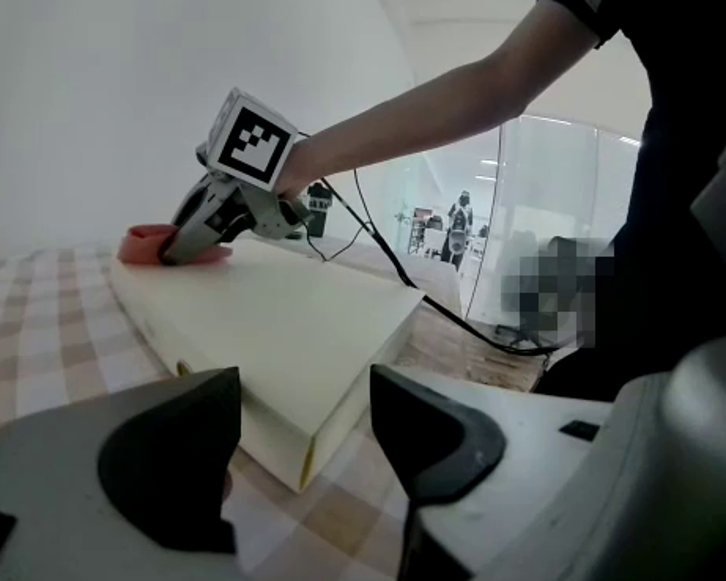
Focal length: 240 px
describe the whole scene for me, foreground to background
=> Two dark-tipped gripper jaws frame the foreground, with a pale, flat-topped object between them on a covered table. Someone in dark clothing reaches in from the right with another gripper, which is on a reddish item, and a black cable trails from it. Behind them are a plain white wall and glass panels looking into a bright room.
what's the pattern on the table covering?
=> It's a checked pattern in brown and white.
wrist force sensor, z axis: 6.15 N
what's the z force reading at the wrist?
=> 6.15 N
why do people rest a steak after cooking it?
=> Resting helps the meat hold on to more of its juices when it's cut.
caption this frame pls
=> A person uses a hand-held gripper with a marker cube on it to hold a reddish item at the far end of a cream-coloured, box-like object on a table.
What distance separates point [123, 295] from the camera? No need to be exact. Say it as you would aloud.
=> eighteen centimetres
Is the point @ [277, 318] at less than 8.9 centimetres from the camera?
=> no
